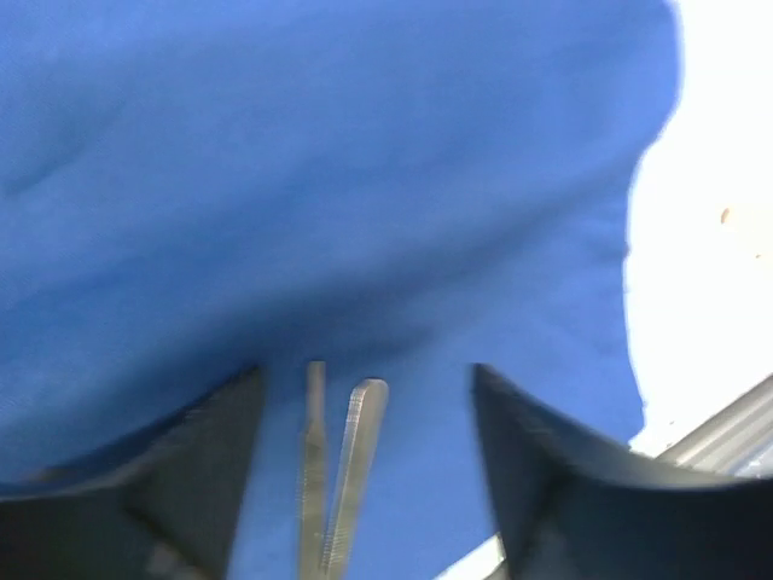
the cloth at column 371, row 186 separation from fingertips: 2.2 inches
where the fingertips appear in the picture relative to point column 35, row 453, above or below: above
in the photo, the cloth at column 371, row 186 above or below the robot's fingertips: above
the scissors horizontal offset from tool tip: left 0.8 inches
